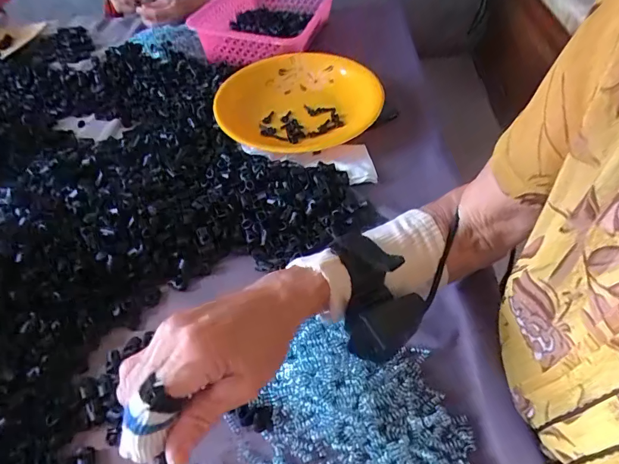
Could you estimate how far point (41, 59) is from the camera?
0.788m

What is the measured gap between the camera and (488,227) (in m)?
0.346

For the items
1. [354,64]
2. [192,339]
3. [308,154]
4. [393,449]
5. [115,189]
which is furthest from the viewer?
[354,64]

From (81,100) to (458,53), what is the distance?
1.557 metres

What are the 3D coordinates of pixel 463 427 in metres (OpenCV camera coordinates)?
(0.124, 0.157, 0.333)

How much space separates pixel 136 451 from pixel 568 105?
0.304 m

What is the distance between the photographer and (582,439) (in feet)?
0.753

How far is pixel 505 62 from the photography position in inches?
63.36

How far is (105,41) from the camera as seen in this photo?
89.2 centimetres

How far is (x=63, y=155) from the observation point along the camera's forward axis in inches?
22.33

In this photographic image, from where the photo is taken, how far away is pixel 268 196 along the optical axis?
487 mm

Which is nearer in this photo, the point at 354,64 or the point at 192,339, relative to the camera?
the point at 192,339

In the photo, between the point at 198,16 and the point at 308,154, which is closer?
the point at 308,154

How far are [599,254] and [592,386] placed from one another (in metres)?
0.076

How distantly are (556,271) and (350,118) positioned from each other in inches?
16.16

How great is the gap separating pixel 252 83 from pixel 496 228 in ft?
1.545

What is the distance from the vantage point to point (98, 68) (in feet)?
2.204

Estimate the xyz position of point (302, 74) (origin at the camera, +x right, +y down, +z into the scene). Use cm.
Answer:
(-1.2, -26.5, 69.9)

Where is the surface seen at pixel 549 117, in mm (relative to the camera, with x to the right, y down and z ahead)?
(147, -70, 255)

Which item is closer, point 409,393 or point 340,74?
point 409,393

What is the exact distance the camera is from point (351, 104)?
2.061 feet

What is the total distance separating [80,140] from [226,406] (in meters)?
0.539

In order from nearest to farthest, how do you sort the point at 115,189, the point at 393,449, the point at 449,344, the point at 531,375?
the point at 531,375, the point at 393,449, the point at 449,344, the point at 115,189
